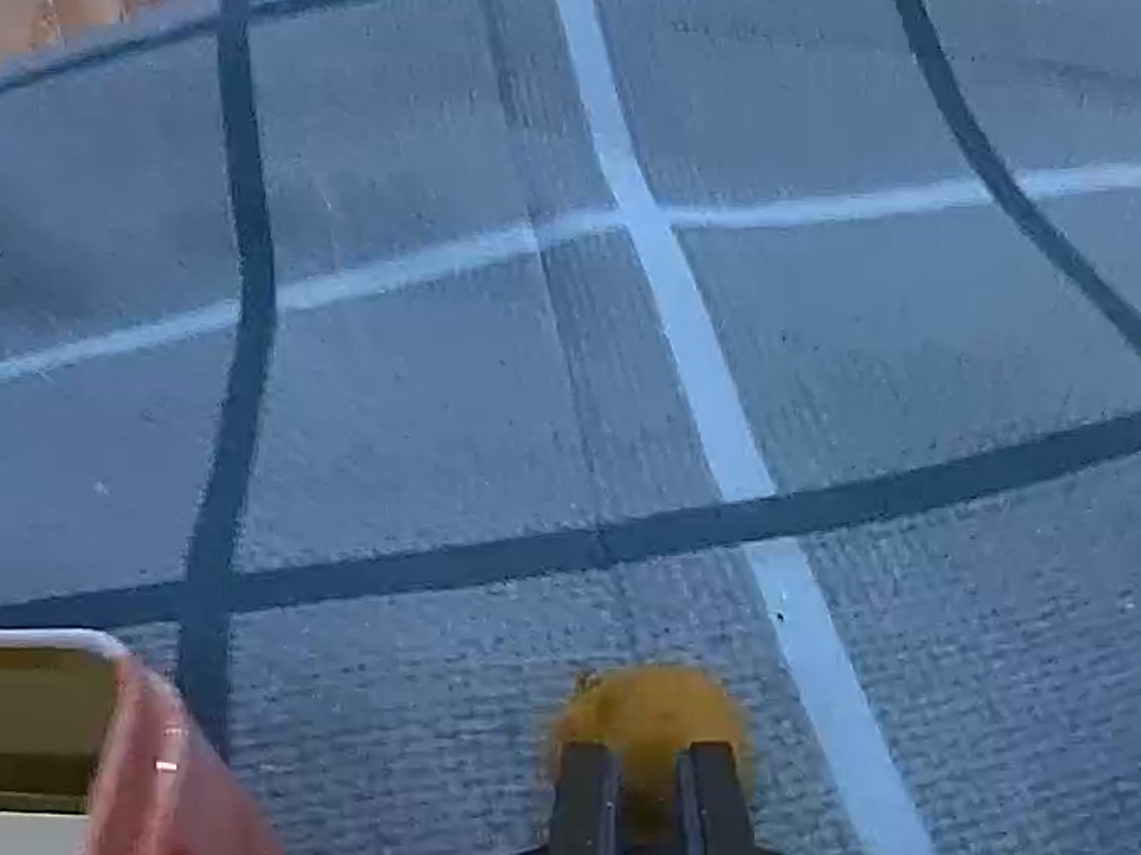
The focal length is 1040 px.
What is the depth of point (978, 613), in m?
0.171
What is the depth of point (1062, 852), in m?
0.138
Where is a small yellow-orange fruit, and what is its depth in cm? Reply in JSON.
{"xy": [651, 718], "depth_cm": 13.8}
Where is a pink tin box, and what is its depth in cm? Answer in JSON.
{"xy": [168, 832], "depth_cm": 11.1}
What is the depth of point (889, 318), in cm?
23.1
